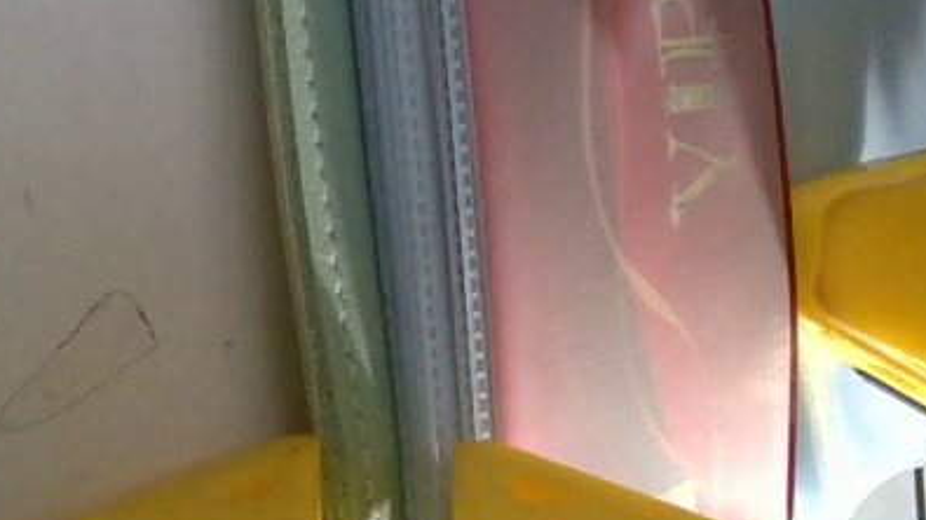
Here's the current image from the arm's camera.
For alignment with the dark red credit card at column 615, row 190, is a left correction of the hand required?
No

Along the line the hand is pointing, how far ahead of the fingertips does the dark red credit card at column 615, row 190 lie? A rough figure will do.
Approx. 2 centimetres

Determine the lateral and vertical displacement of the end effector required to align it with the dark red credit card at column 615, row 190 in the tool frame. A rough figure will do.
Right: 3 centimetres and up: 2 centimetres

